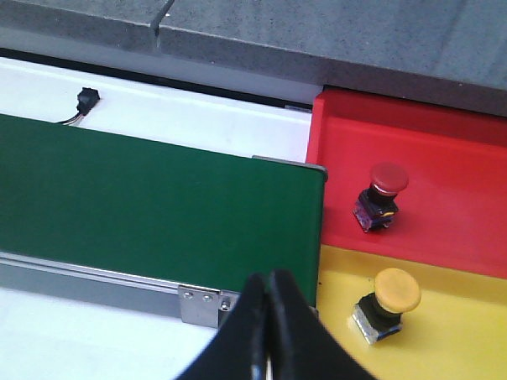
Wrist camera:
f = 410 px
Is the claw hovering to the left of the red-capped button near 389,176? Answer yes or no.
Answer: yes
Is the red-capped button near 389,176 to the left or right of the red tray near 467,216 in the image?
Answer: left
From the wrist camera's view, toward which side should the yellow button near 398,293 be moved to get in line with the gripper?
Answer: left
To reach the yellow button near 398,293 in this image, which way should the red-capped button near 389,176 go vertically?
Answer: down
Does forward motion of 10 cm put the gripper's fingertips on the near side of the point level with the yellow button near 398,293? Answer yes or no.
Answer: yes
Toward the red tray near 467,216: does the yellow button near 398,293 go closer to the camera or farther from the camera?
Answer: farther
